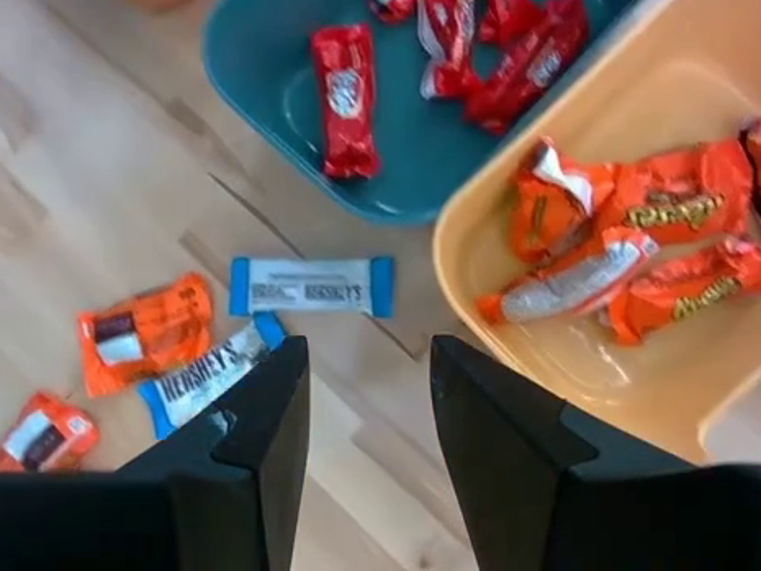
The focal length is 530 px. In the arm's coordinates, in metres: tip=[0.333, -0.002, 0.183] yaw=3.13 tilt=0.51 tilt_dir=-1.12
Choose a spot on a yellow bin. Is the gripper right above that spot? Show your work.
Yellow bin: pixel (733, 49)
Where the gripper would land: (435, 338)
Error right in the picture ≈ 0.146 m
Error up in the picture ≈ 0.141 m
Picture right, in the arm's axes = (cos(yaw), sin(yaw)) = (cos(3.13), sin(3.13)) = (-1.000, 0.012)
Picture up, in the arm's axes = (-sin(yaw), cos(yaw)) = (-0.012, -1.000)
Move = error right × picture right + error up × picture up = 0.146 × (-1.000, 0.012) + 0.141 × (-0.012, -1.000) = (-0.148, -0.139) m
New position = tip + move = (0.333, -0.002) + (-0.148, -0.139) = (0.185, -0.141) m
Length of the move = √((-0.148)² + (-0.139)²) = 0.203 m
Lined up (within 0.02 m)? 0.203 ≥ 0.02, so no
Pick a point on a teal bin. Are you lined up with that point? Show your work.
Teal bin: pixel (267, 17)
Where the gripper would land: (435, 338)
Error right in the picture ≈ -0.079 m
Error up in the picture ≈ 0.163 m
Picture right, in the arm's axes = (cos(yaw), sin(yaw)) = (cos(3.13), sin(3.13)) = (-1.000, 0.012)
Picture up, in the arm's axes = (-sin(yaw), cos(yaw)) = (-0.012, -1.000)
Move = error right × picture right + error up × picture up = -0.079 × (-1.000, 0.012) + 0.163 × (-0.012, -1.000) = (0.077, -0.164) m
New position = tip + move = (0.333, -0.002) + (0.077, -0.164) = (0.410, -0.166) m
Length of the move = √(0.077² + (-0.164)²) = 0.181 m
Lined up (within 0.02 m)? 0.181 ≥ 0.02, so no
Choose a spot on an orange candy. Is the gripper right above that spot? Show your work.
Orange candy: pixel (144, 336)
Where the gripper would land: (435, 338)
Error right in the picture ≈ -0.166 m
Error up in the picture ≈ 0.000 m
Picture right, in the arm's axes = (cos(yaw), sin(yaw)) = (cos(3.13), sin(3.13)) = (-1.000, 0.012)
Picture up, in the arm's axes = (-sin(yaw), cos(yaw)) = (-0.012, -1.000)
Move = error right × picture right + error up × picture up = -0.166 × (-1.000, 0.012) + 0.000 × (-0.012, -1.000) = (0.166, -0.002) m
New position = tip + move = (0.333, -0.002) + (0.166, -0.002) = (0.499, -0.004) m
Length of the move = √(0.166² + (-0.002)²) = 0.166 m
Lined up (within 0.02 m)? 0.166 ≥ 0.02, so no
